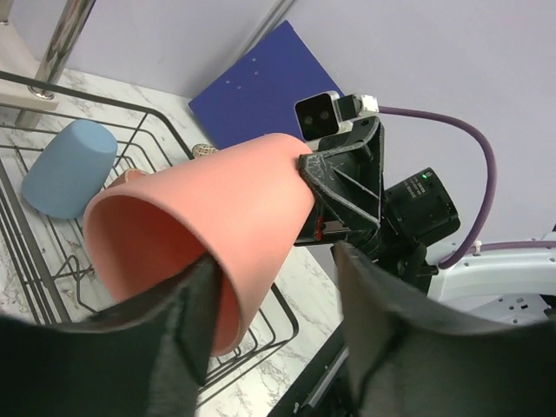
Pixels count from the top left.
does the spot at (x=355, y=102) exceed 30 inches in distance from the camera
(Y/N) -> N
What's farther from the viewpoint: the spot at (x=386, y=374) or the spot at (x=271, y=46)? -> The spot at (x=271, y=46)
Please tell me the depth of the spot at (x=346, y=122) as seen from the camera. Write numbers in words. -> Thirteen inches
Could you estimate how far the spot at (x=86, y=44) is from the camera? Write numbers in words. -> Twenty-five inches
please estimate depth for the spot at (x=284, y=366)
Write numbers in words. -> Twenty-one inches
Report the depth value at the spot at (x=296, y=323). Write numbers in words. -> Seventeen inches
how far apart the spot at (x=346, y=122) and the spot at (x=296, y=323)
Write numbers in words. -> Ten inches
